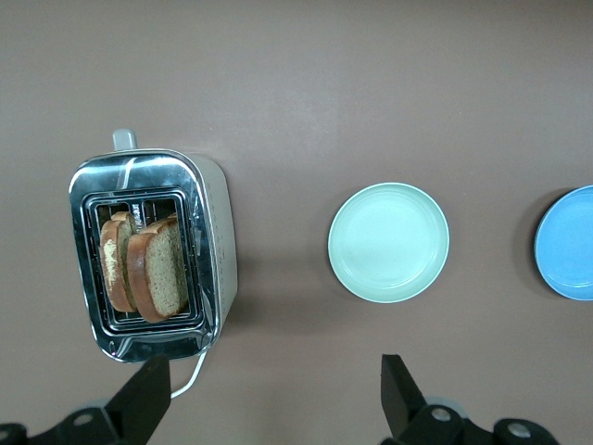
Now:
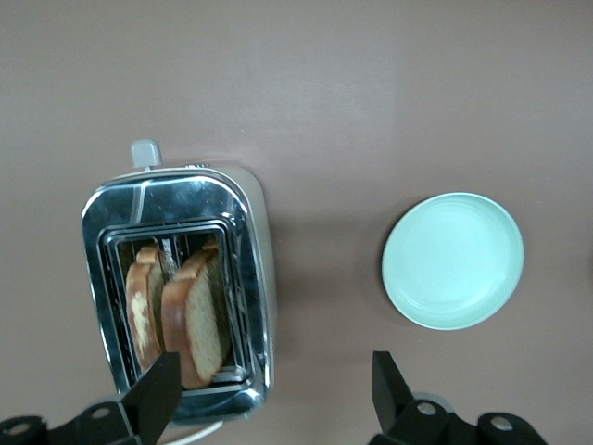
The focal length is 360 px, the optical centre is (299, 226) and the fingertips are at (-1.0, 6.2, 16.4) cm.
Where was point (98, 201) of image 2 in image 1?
[83, 173]
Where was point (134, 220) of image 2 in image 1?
[111, 188]
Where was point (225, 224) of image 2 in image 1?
[182, 193]
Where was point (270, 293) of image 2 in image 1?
[228, 261]
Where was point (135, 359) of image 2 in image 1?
[107, 298]
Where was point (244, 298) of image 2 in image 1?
[196, 252]
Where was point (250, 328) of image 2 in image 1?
[201, 278]
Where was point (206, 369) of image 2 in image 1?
[163, 307]
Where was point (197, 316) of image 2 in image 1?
[157, 263]
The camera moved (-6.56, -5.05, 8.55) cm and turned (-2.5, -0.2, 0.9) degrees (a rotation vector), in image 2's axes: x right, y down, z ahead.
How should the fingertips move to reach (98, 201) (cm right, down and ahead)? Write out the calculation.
Same point in image 1: (83, 173)
Lens distortion: small
Without the rotation = (83, 173) rotated by (2.5, 0.2, -0.9) degrees = (82, 160)
Parallax in y = 160 - 201 = -41 px
Pixels from centre = 160 - 226 = -66 px
Depth = (focal length * move down - pixels from centre * move ahead) / parallax = (360 * (-5.05) - (-66) * 8.55) / (-41) = (-1818 - (-564.3)) / (-41) = -1253.7 / (-41) = 30.6 cm
Right of the camera ~ -17.2 cm
Down from the camera ~ -2.1 cm
Offset = (right, down, depth) - fingertips = (-17.2, -2.1, 30.6) - (-1.0, 6.2, 16.4) = (-16.2, -8.3, 14.2) cm
Would closing now pinch that exact spot? no
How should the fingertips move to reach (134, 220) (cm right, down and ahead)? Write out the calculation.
Same point in image 1: (111, 188)
Lens distortion: small
Without the rotation = (111, 188) rotated by (2.5, 0.2, -0.9) degrees = (111, 175)
Parallax in y = 175 - 220 = -45 px
Pixels from centre = 175 - 226 = -51 px
Depth = (focal length * move down - pixels from centre * move ahead) / parallax = (360 * (-5.05) - (-51) * 8.55) / (-45) = (-1818 - (-436.05)) / (-45) = -1381.95 / (-45) = 30.7 cm
Right of the camera = (x - centre x) * depth / focal length = (134 - 299) * 30.7 / 360 = -14.1 cm
Down from the camera = (y - centre y) * depth / focal length = (220 - 226) * 30.7 / 360 = -0.5 cm
Offset = (right, down, depth) - fingertips = (-14.1, -0.5, 30.7) - (-1.0, 6.2, 16.4) = (-13.1, -6.7, 14.3) cm
Would closing now pinch that exact spot? no
